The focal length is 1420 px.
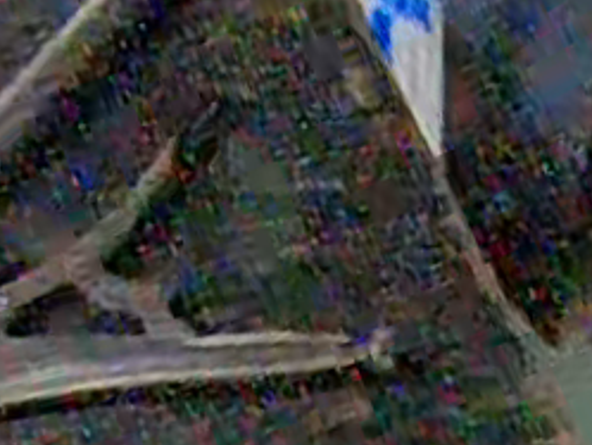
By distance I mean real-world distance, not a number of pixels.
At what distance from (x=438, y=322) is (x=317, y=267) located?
2.29 inches

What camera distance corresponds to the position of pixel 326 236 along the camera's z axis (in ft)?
1.918

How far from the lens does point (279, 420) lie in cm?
51.2

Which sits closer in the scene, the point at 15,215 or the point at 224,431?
the point at 224,431

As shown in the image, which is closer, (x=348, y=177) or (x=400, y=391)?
(x=400, y=391)

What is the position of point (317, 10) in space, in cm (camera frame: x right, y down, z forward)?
(1.0, -10.0, 67.3)

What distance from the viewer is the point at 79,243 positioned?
0.572 metres

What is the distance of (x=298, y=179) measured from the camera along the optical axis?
0.614 m

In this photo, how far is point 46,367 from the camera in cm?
52.3

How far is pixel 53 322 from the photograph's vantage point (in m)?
0.542

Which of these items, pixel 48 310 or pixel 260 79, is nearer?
pixel 48 310

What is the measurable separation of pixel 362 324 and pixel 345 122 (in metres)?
0.126

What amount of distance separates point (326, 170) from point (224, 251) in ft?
0.204

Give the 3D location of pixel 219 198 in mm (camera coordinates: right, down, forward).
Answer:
(-32, -10, 601)

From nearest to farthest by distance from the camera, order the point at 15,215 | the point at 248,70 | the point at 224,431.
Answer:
1. the point at 224,431
2. the point at 15,215
3. the point at 248,70

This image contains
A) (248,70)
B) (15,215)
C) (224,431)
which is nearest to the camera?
(224,431)

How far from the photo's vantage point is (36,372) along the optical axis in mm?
522

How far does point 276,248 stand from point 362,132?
0.246ft

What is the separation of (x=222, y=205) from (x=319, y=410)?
11.8 centimetres

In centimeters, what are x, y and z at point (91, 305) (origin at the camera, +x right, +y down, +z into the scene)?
(-7.9, 3.2, 54.9)

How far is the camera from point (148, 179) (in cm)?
60.1

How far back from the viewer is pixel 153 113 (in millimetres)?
618

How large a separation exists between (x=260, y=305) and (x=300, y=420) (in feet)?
0.210
